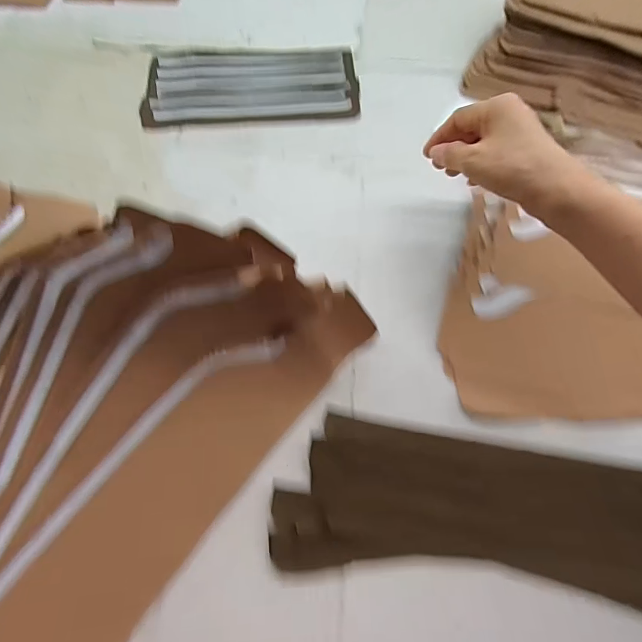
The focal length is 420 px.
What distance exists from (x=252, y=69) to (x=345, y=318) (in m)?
0.402

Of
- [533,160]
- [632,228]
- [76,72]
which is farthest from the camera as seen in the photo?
[76,72]

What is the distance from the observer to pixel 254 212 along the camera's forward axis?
17.50 inches

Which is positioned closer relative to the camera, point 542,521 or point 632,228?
point 632,228

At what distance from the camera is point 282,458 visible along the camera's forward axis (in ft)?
1.045

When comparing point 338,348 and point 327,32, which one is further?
point 327,32

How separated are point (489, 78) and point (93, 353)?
1.695 feet

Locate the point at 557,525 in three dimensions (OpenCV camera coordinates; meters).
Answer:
(0.174, 0.150, 0.310)

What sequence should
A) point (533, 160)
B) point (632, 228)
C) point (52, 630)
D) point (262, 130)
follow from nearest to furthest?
1. point (632, 228)
2. point (533, 160)
3. point (52, 630)
4. point (262, 130)

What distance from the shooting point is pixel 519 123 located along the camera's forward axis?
28.3 centimetres

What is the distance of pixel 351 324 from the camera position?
34.4 cm

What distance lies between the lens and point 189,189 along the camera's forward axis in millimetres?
454

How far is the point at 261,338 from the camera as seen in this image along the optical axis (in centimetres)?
32.0

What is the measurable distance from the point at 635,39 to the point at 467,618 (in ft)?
1.990

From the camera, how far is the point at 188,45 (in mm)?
571

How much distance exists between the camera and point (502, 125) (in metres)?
0.293

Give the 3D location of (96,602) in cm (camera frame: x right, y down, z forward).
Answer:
(-18.0, 22.6, 33.9)

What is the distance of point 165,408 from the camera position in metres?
0.297

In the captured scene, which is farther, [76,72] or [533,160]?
[76,72]

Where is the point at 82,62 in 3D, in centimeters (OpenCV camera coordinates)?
(-32.2, -34.9, 56.9)

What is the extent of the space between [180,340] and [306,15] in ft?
1.777

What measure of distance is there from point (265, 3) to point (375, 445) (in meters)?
0.635

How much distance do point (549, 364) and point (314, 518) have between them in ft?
0.744
